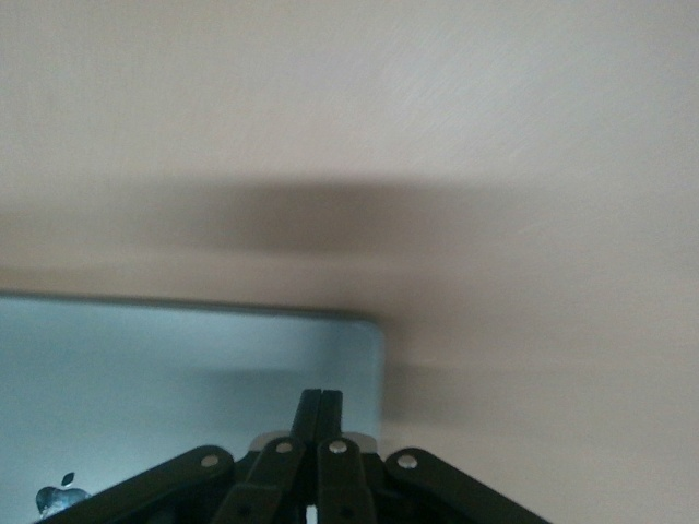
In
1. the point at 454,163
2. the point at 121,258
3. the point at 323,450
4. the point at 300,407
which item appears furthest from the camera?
the point at 121,258

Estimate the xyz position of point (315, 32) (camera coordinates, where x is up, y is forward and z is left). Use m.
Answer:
(0.089, 0.161, 0.014)

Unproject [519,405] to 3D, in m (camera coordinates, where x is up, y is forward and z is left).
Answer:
(-0.064, 0.189, -0.075)

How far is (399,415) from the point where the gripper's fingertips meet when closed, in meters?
0.05

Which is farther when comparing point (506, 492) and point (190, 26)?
point (506, 492)

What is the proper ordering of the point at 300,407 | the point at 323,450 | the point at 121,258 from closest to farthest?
the point at 323,450 < the point at 300,407 < the point at 121,258

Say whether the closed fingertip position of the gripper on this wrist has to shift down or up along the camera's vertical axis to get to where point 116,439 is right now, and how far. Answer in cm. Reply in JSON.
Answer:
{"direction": "down", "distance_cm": 2.4}

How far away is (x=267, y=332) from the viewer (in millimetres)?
181

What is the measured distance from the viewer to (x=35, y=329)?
0.19m

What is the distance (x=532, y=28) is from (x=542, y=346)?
12.6 centimetres

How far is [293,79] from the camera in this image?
0.17m

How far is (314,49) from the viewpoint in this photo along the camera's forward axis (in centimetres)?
16.2

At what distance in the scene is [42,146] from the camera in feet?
0.59

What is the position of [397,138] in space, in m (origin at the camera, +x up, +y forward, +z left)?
(0.050, 0.167, -0.018)

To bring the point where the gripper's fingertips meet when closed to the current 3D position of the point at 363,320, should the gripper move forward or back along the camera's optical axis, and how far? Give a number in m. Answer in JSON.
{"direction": "forward", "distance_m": 0.019}

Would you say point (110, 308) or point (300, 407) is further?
point (110, 308)

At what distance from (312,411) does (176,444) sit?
3.78 inches

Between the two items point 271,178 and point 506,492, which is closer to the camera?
point 271,178

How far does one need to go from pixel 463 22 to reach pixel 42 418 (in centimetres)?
25.5

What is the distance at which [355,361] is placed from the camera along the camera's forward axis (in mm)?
181

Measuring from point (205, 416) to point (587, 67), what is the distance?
0.21m

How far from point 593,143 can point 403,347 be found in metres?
0.11

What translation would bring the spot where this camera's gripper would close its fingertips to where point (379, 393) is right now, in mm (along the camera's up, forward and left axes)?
(1, 28, -23)

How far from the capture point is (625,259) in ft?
0.56

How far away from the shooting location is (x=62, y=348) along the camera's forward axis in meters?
0.19

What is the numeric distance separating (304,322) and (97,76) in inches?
5.19

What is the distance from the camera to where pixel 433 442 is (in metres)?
0.20
